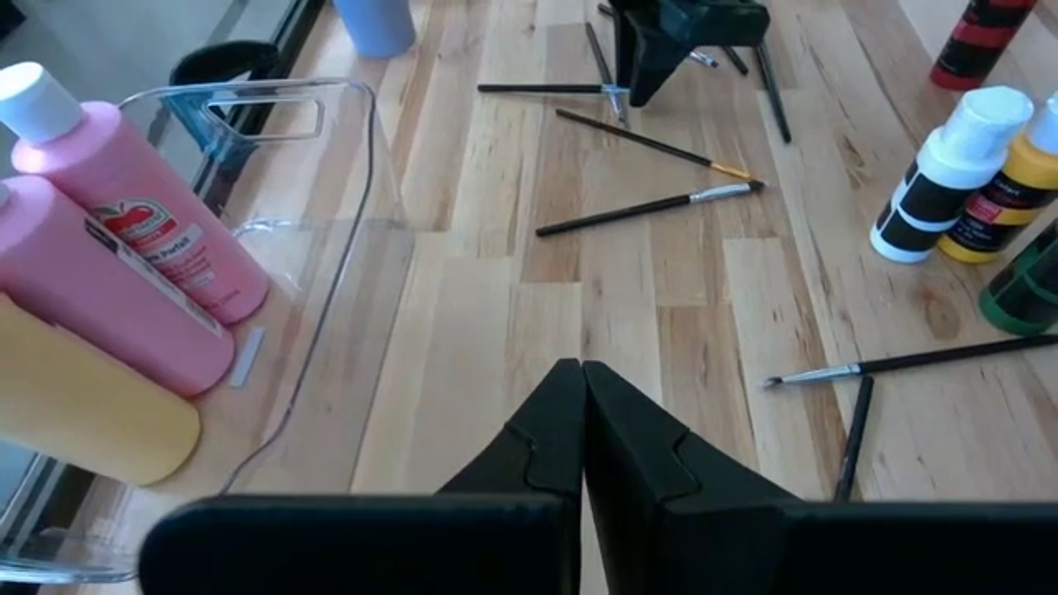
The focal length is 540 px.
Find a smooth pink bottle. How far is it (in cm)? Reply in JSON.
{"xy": [78, 280], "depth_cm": 23.1}
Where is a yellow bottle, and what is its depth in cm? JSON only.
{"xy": [86, 412], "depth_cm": 23.9}
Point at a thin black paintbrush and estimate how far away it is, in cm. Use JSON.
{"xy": [706, 195], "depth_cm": 35.2}
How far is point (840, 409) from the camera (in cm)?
26.9
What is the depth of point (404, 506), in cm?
3.5
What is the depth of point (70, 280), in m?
0.23
